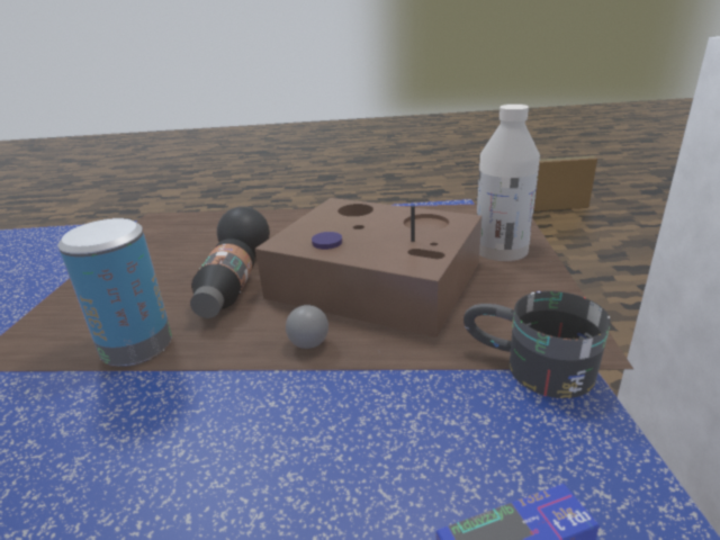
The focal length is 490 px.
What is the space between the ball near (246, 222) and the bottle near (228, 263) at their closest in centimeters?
2.4

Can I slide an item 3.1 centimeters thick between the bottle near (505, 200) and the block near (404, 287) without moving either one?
No.

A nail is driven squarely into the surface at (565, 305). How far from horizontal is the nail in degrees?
1

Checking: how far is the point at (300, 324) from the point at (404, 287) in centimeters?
10.1

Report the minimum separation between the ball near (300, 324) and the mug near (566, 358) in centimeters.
12.3

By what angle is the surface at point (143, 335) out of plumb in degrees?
0

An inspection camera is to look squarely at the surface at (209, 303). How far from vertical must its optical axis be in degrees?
89

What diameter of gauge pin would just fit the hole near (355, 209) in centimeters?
4.5

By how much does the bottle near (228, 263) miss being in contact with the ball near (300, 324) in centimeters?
7.8

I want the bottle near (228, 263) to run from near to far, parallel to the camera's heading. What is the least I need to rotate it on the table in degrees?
4

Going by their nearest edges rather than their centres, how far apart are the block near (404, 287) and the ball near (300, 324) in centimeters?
3.4

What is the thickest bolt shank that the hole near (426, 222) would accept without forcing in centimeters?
5.2

